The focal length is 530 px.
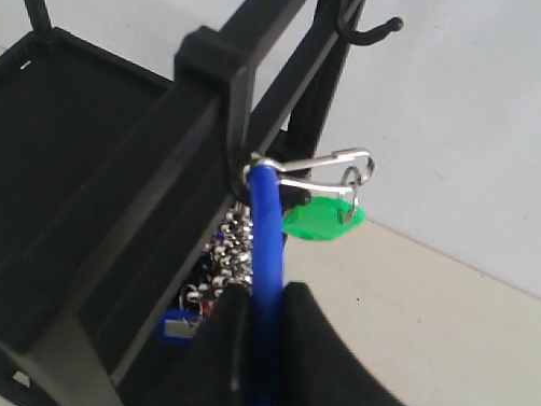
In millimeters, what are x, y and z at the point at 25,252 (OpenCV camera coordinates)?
(-42, 8, 92)

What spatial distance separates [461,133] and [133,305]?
0.340m

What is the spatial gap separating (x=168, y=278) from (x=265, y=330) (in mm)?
55

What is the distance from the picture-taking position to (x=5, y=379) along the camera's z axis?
28.0 centimetres

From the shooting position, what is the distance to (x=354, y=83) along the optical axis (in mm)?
424

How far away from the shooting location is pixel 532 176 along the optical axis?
16.37 inches

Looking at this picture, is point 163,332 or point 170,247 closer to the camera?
point 170,247

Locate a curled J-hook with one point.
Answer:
(374, 30)

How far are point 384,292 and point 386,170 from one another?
0.119 meters

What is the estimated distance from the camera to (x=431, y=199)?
48.8cm

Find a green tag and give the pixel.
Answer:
[323,220]

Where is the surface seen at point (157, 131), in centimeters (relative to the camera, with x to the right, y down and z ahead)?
(-2.2, -1.4, 10.5)

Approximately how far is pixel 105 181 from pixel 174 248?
0.053 metres

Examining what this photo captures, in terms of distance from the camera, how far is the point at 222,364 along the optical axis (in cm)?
8.3

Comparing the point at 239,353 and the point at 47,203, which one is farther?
the point at 47,203

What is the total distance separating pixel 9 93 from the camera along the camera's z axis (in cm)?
36.9

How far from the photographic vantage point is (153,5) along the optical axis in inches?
17.72

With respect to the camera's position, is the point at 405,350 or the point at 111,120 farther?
the point at 405,350

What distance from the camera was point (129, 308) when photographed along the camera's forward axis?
0.140 metres

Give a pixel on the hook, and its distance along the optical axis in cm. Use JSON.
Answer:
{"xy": [208, 55], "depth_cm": 10.9}
